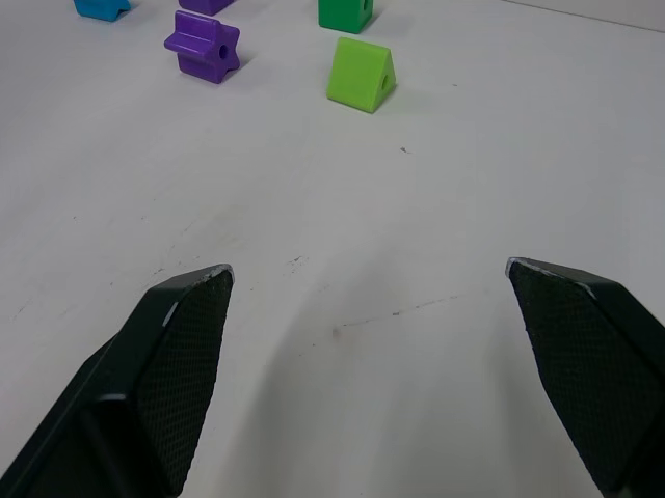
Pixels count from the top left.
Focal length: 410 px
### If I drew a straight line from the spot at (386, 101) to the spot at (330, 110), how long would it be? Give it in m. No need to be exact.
approx. 0.03 metres

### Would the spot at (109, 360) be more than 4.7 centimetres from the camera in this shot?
yep

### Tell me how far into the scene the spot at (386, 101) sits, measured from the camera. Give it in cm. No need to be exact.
approx. 23 centimetres

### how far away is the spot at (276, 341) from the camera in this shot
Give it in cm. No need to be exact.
approx. 14 centimetres

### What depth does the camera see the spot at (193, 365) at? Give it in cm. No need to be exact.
approx. 7 centimetres

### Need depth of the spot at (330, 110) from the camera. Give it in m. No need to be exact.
approx. 0.23 metres

